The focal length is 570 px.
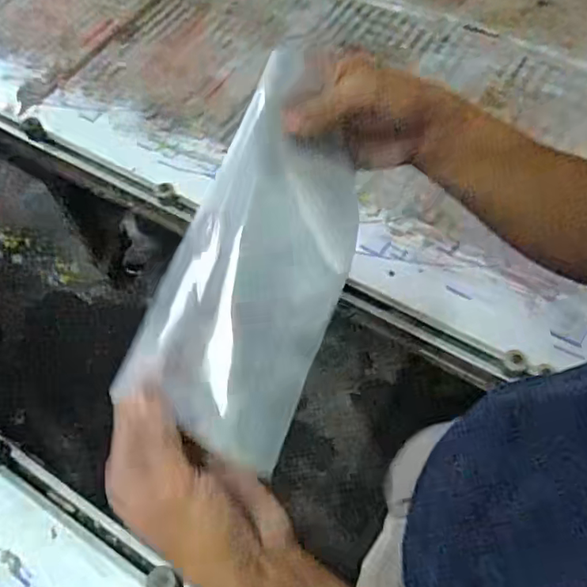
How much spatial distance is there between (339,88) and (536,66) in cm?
83.6

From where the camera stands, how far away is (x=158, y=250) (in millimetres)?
1426

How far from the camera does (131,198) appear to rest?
90.8 centimetres

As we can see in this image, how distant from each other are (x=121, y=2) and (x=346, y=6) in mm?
470

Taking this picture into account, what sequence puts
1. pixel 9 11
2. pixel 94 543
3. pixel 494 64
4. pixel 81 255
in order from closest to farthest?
pixel 94 543 → pixel 494 64 → pixel 9 11 → pixel 81 255

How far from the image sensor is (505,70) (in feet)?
3.406

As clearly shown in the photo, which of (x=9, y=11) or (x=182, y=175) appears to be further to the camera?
(x=9, y=11)

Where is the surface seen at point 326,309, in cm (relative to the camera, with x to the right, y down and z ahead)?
(2.1, 1.0, 35.5)

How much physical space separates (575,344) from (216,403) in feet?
1.919

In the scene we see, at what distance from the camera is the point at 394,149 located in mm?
418

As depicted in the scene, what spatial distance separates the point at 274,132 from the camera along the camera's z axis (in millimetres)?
356

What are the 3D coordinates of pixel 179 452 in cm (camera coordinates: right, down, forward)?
(-6.3, 8.7, 31.1)

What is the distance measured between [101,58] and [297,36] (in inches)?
14.83

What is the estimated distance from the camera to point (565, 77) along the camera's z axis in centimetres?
100.9

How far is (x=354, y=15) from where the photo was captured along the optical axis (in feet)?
3.683

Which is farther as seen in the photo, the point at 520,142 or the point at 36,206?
the point at 36,206

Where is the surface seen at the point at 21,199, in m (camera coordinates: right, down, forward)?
(-0.935, -0.323, 1.955)

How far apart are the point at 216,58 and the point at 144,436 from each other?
0.945 m

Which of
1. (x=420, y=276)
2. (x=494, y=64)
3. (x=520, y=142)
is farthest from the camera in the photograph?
(x=494, y=64)

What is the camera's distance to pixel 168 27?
114.8 centimetres

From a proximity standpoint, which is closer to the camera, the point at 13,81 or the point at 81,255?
the point at 13,81

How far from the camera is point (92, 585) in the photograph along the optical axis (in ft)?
2.072

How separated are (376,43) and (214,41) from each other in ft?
1.044
